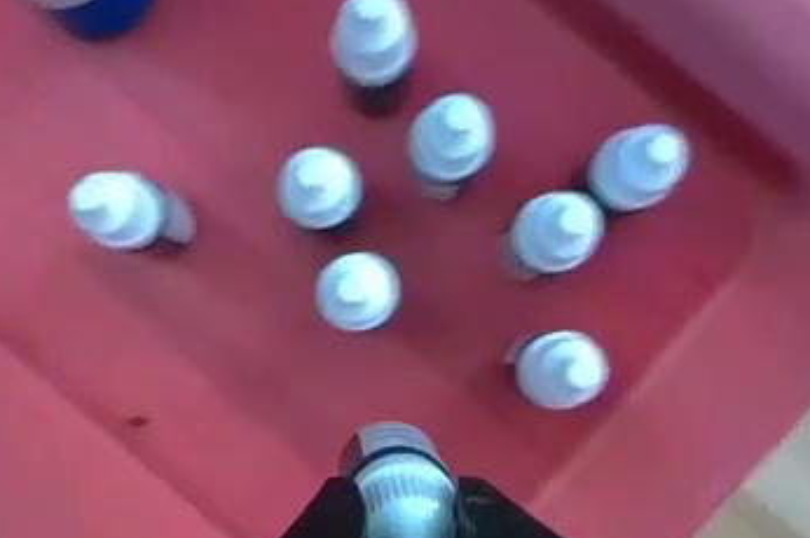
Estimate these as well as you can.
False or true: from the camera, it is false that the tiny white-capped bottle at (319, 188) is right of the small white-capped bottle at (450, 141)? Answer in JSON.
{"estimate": "true"}

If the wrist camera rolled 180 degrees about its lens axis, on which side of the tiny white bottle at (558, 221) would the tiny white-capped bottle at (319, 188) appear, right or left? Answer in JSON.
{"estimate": "right"}

